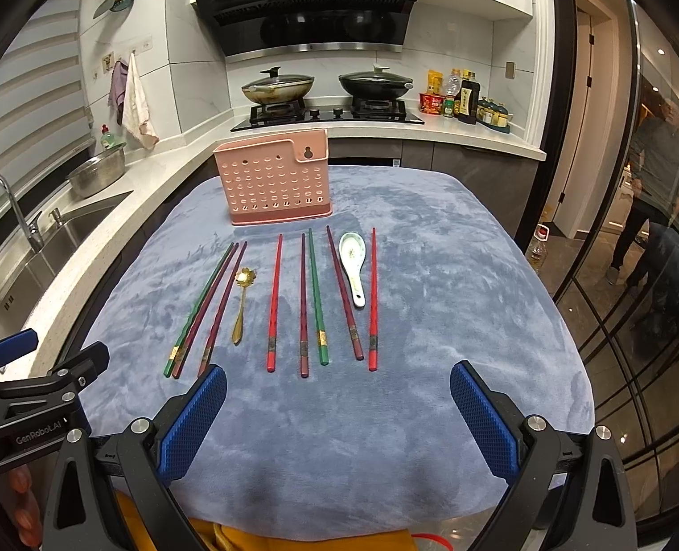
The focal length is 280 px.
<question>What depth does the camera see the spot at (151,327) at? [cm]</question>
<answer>29.9</answer>
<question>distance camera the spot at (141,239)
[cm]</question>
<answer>50.7</answer>
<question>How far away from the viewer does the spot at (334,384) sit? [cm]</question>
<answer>24.7</answer>
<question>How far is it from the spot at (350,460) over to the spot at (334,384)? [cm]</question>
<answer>7.6</answer>
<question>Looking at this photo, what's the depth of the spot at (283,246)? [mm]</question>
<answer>412</answer>
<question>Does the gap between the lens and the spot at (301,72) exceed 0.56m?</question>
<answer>yes</answer>
